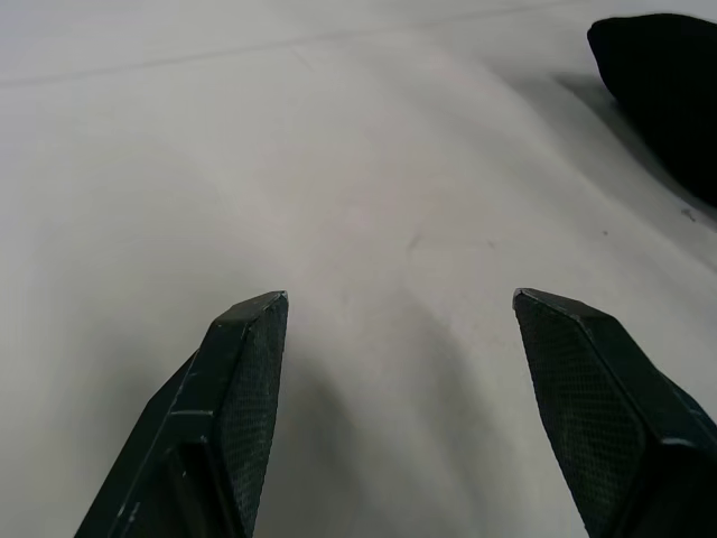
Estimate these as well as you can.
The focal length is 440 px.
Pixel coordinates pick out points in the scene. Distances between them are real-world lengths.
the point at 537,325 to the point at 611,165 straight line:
18 cm
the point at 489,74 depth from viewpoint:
27 cm
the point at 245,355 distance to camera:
7 cm
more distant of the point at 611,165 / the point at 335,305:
the point at 611,165
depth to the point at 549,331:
8 cm
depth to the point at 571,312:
8 cm
